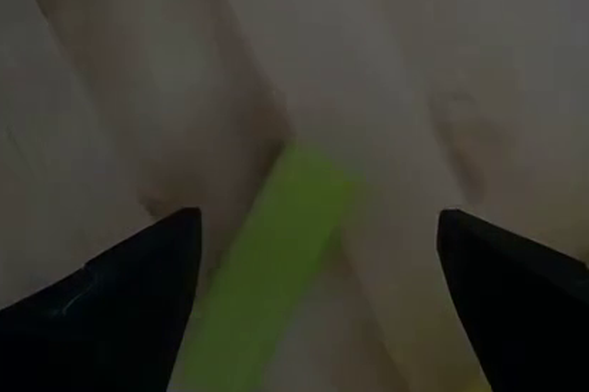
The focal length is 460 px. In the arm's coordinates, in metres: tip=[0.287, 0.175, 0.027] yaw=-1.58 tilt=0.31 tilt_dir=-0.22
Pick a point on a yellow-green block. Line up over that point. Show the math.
Yellow-green block: pixel (271, 260)
Spot straight below the gripper: (306, 200)
Offset right in the picture ≈ -0.011 m
Offset up in the picture ≈ -0.018 m
Picture right, in the arm's axes = (cos(yaw), sin(yaw)) = (cos(-1.58), sin(-1.58)) = (-0.009, -1.000)
Picture up, in the arm's axes = (-sin(yaw), cos(yaw)) = (1.000, -0.009)
Move = offset right × picture right + offset up × picture up = -0.011 × (-0.009, -1.000) + (-0.018) × (1.000, -0.009) = (-0.018, 0.011) m
Target = tip + move = (0.287, 0.175) + (-0.018, 0.011) = (0.269, 0.186) m
Distance to move = √((-0.018)² + 0.011²) = 0.021 m
Lined up already (within 0.02 m)? 0.021 ≥ 0.02, so no
